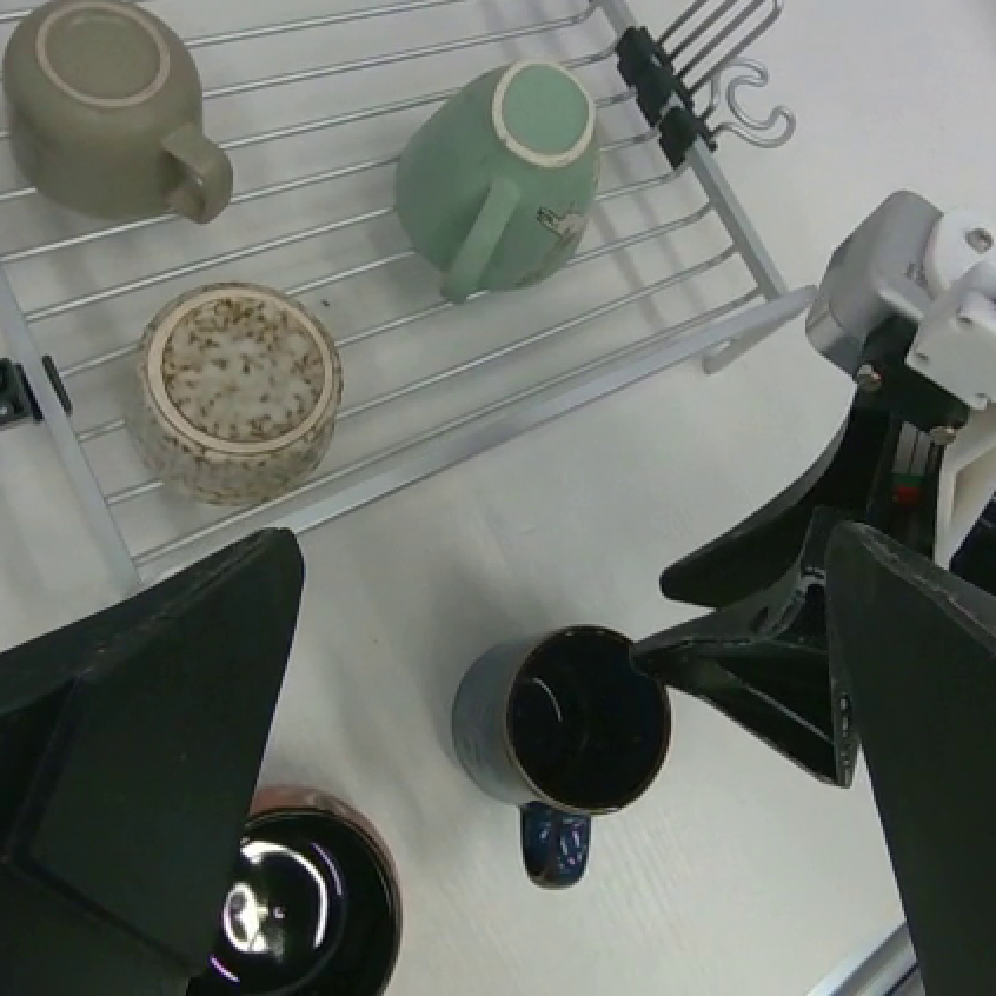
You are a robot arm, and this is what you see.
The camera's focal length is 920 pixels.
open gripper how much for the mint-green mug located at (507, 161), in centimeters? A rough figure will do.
9
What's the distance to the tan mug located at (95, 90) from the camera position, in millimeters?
295
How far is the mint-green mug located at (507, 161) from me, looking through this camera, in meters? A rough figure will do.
0.34
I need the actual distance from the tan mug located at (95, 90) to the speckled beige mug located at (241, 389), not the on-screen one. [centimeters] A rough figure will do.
11
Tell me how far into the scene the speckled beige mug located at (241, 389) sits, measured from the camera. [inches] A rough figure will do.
12
